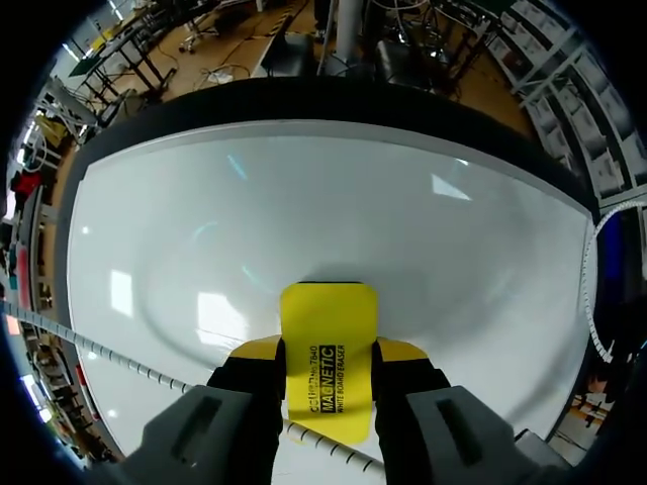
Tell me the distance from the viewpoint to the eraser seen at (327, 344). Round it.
about 9 centimetres
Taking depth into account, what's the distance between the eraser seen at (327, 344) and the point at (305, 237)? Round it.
about 7 centimetres
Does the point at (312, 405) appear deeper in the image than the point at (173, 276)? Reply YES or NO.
NO
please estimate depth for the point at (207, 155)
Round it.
about 14 centimetres
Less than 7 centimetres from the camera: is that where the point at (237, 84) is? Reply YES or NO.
NO
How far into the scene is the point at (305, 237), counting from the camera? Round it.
about 13 centimetres
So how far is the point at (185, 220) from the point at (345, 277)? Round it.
about 12 centimetres
